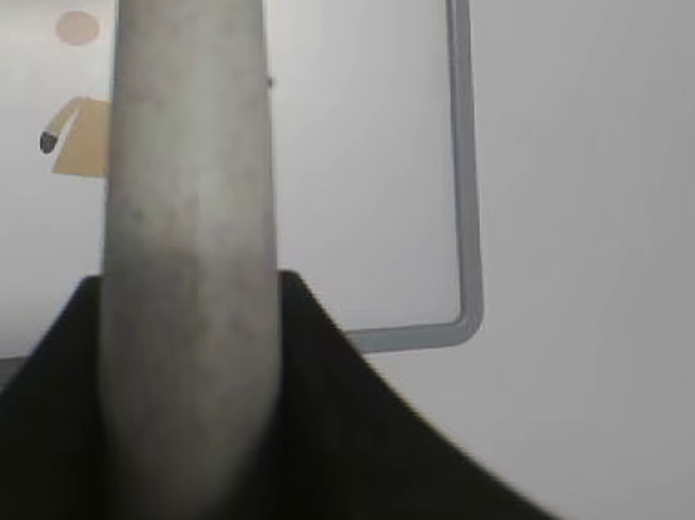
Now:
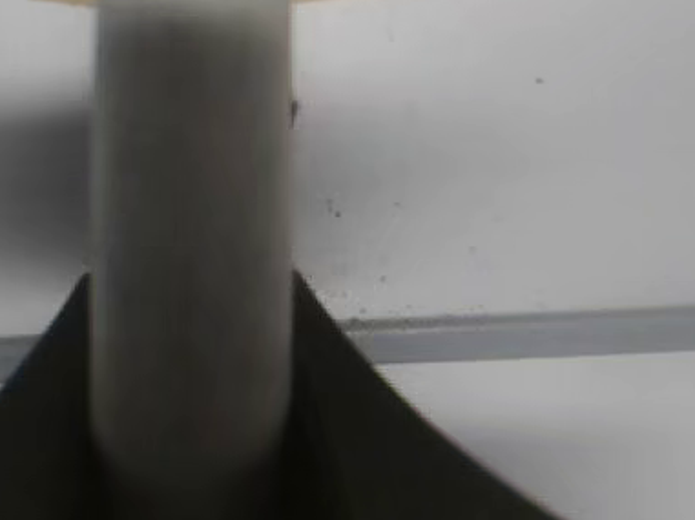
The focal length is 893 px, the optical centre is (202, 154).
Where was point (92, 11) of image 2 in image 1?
[85, 179]
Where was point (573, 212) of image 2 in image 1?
[326, 277]
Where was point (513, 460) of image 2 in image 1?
hidden
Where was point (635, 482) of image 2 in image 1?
hidden
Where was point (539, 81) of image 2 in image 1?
[305, 211]
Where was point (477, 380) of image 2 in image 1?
hidden
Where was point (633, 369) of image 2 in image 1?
hidden
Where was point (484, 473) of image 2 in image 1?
on the gripper
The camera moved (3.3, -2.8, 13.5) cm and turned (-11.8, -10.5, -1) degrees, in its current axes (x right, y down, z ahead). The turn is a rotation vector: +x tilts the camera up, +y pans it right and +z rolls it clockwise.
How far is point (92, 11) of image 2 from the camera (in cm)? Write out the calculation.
Same point in image 1: (85, 179)
Lens distortion: small
Without the rotation = (85, 179) rotated by (11.8, 10.5, 1) degrees = (251, -7)
Disparity in x = 251 − 92 = 159 px
Pixels from centre = 251 − 202 = 49 px
Depth = (focal length × move right − pixels from centre × move ahead) ÷ disparity = (893 × 3.3 − 49 × 13.5) ÷ 159 = (2946.9 − 661.5) ÷ 159 = 2285.4 ÷ 159 = 14.4 cm
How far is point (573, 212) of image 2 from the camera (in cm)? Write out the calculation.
Same point in image 1: (326, 277)
Lens distortion: small
Without the rotation = (326, 277) rotated by (11.8, 10.5, 1) degrees = (497, 97)
Disparity in y = 97 − 212 = -115 px
Pixels from centre = 97 − 154 = -57 px
Depth = (focal length × move down − pixels from centre × move ahead) ÷ disparity = (893 × (-2.8) − (-57) × 13.5) ÷ (-115) = (-2500.4 − (-769.5)) ÷ (-115) = -1730.9 ÷ (-115) = 15.1 cm
